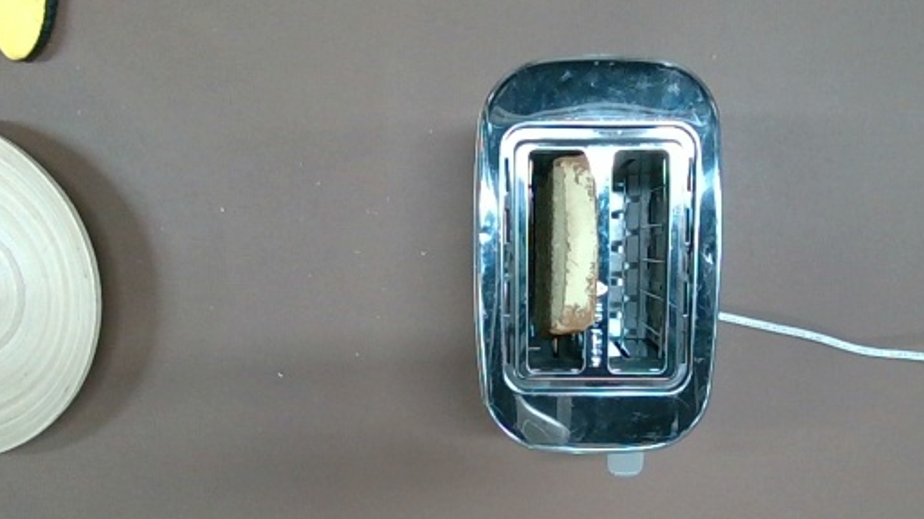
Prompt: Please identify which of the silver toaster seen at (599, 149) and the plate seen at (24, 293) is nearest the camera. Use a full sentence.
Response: Of the silver toaster seen at (599, 149) and the plate seen at (24, 293), the lower depth value goes to the silver toaster.

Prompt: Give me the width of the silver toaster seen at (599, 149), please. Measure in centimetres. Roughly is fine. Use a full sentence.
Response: Measured across, the silver toaster seen at (599, 149) comes to 15cm.

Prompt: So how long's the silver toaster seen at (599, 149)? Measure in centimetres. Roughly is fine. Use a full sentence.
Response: Measured along its longest side, the silver toaster seen at (599, 149) is about 25cm.

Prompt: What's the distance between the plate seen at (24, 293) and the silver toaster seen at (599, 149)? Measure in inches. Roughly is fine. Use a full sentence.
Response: Between the plate seen at (24, 293) and the silver toaster seen at (599, 149), the distance is 21in.

